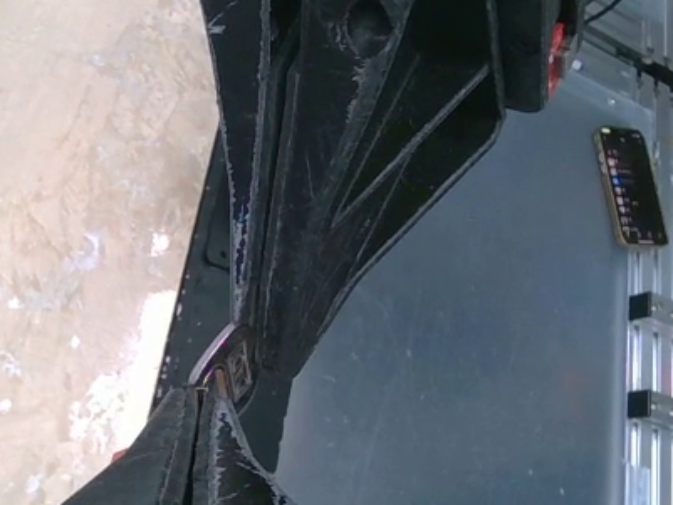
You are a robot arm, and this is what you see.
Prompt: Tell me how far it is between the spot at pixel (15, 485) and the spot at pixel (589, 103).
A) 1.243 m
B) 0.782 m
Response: B) 0.782 m

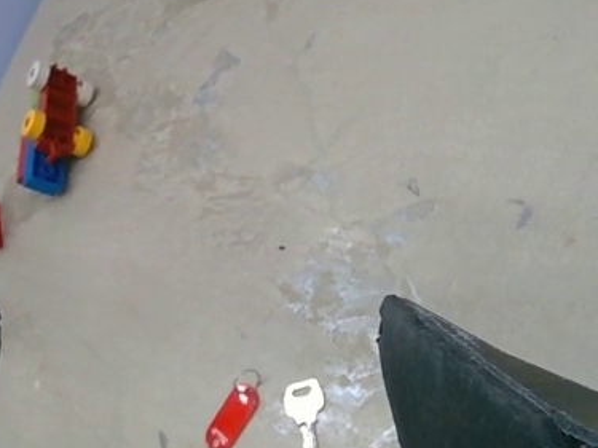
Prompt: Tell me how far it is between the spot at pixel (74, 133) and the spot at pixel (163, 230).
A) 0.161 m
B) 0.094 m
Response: A) 0.161 m

